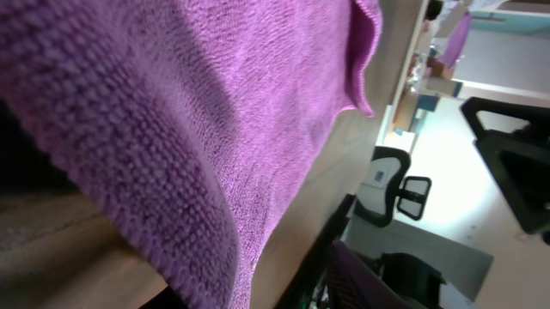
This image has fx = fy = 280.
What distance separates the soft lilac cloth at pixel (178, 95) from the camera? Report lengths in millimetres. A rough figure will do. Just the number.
79
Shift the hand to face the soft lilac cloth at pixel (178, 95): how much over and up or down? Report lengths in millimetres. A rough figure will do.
left 27, then up 52
